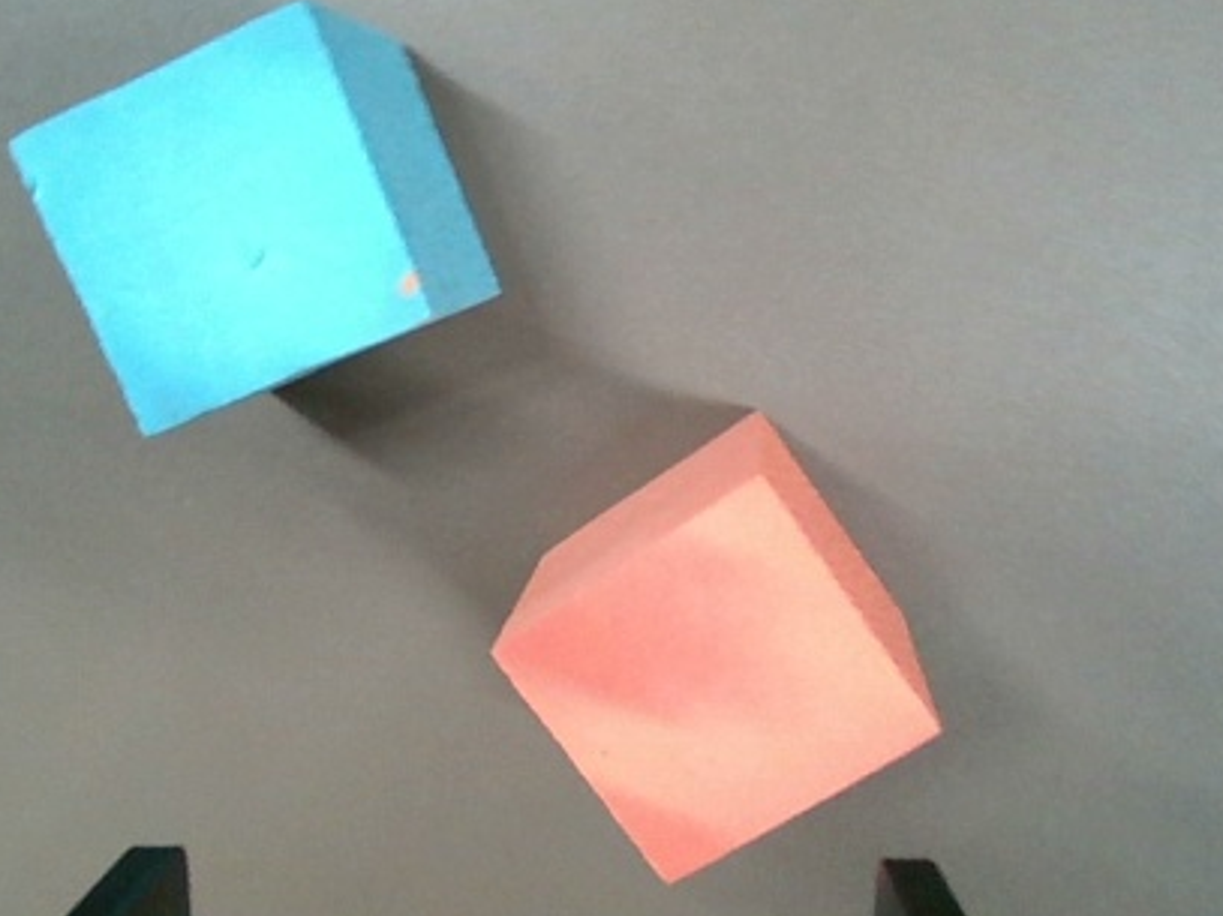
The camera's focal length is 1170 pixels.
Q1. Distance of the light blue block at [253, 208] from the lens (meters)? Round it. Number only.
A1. 0.20

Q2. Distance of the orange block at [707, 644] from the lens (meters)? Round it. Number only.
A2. 0.21

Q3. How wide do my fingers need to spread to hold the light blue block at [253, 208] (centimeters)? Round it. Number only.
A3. 8

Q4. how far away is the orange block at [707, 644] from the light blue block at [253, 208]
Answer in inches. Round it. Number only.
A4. 4

